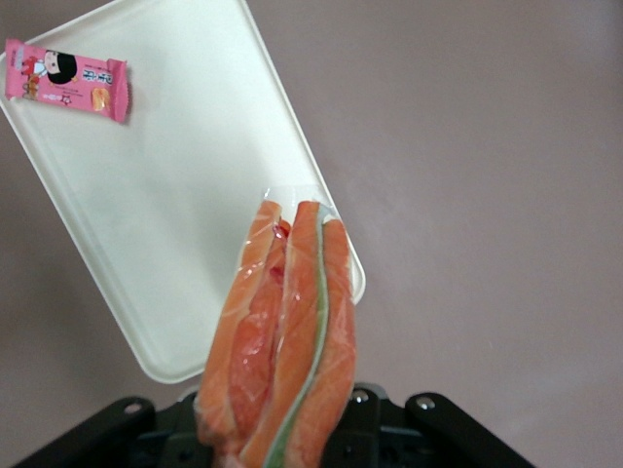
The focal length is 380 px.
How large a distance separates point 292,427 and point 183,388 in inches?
15.29

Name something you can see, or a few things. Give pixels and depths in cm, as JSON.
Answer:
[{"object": "sandwich", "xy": [282, 351], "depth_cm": 10.5}]

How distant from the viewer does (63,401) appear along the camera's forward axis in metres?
0.43

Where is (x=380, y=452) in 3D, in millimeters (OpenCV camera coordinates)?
(14, 47, 80)

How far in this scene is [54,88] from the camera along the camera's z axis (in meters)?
0.35

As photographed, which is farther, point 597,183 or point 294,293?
point 597,183

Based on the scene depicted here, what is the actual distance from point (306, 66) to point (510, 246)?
29.8cm

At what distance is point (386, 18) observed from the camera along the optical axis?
387 mm

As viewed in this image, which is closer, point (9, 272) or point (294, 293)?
point (294, 293)

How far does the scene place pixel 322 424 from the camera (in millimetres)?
92

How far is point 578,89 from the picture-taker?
40.1cm

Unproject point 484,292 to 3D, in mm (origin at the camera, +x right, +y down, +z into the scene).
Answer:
(192, 67, 425)

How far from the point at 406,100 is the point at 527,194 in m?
0.17

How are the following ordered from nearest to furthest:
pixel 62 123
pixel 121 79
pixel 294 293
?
pixel 294 293
pixel 121 79
pixel 62 123

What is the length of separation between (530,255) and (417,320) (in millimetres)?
147

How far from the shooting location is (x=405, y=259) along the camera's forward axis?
41.8 cm

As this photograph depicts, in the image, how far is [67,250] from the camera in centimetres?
40.5

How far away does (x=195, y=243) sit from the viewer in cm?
40.6
